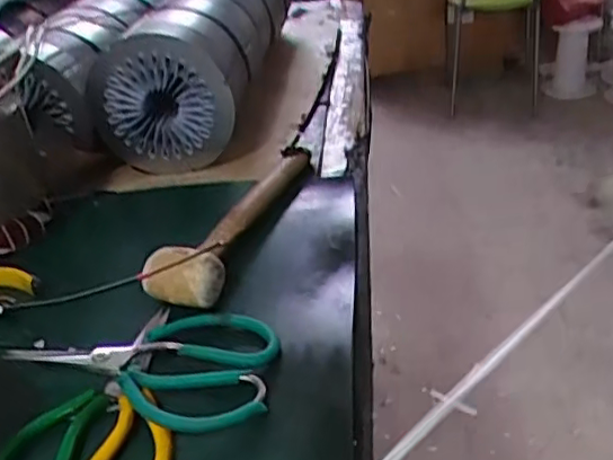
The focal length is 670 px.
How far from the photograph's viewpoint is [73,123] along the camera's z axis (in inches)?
29.65

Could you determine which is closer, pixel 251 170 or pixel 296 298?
pixel 296 298

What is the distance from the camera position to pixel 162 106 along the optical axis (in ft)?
2.40

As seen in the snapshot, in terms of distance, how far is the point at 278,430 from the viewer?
422 millimetres

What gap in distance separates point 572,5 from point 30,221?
56.04 inches

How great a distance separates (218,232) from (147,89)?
8.63 inches

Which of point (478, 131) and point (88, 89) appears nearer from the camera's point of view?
point (88, 89)

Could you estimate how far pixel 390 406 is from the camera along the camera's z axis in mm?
1527

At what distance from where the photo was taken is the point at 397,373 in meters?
1.61

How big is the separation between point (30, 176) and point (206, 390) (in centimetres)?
34.3

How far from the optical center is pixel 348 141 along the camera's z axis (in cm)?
80.0

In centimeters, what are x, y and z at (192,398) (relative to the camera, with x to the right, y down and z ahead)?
(-7.6, 11.3, 45.3)

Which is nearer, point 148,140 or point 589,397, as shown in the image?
point 148,140

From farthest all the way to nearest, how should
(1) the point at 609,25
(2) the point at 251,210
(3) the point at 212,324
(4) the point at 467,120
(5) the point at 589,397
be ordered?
1. (4) the point at 467,120
2. (1) the point at 609,25
3. (5) the point at 589,397
4. (2) the point at 251,210
5. (3) the point at 212,324

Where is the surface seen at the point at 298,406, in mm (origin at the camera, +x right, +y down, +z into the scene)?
(-5, 115, 438)

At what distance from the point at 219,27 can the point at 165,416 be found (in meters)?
0.49

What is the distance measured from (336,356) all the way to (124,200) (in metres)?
0.37

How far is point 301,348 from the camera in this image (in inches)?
19.50

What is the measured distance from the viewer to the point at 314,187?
68.8 centimetres

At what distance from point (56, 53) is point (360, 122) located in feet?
1.19

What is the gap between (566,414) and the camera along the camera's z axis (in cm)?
137.9

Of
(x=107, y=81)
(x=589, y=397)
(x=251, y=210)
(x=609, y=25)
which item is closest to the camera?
(x=251, y=210)

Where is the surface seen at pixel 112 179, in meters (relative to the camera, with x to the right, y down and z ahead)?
(-0.225, -0.058, 0.791)
